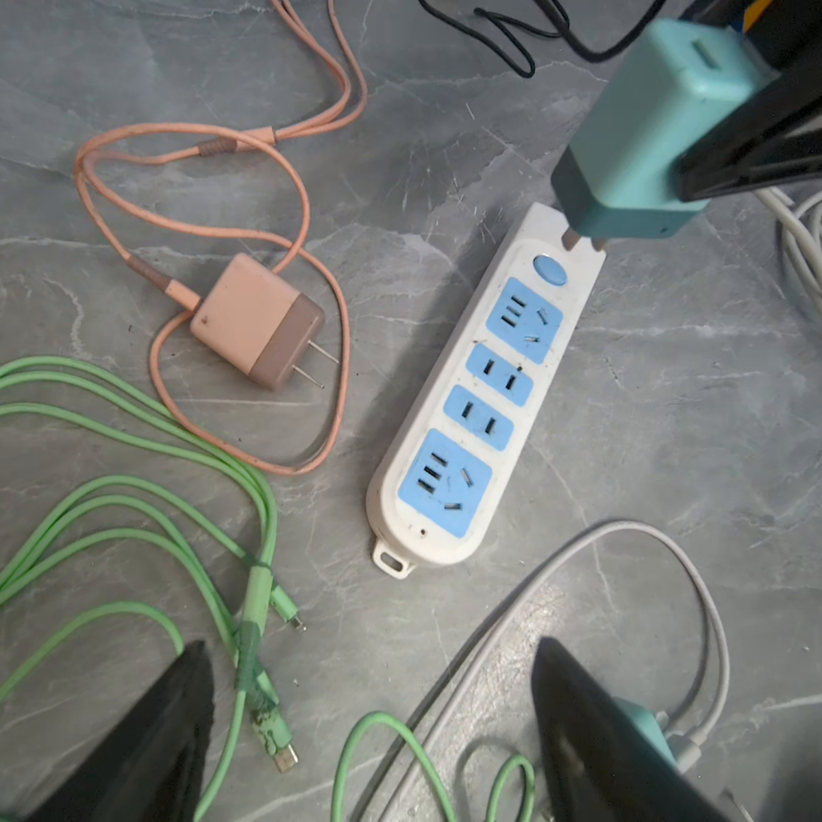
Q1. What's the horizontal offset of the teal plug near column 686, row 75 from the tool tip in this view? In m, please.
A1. 0.070 metres to the right

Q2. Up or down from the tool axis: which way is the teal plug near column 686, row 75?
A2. up

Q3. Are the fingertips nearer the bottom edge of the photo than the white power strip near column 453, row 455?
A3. yes

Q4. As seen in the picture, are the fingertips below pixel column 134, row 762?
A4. no

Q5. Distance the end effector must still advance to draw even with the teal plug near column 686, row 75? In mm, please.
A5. roughly 62 millimetres

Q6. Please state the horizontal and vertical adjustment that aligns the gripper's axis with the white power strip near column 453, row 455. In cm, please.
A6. 3.4 centimetres to the right and 2.5 centimetres down

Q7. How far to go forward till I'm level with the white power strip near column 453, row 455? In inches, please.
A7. roughly 4.4 inches

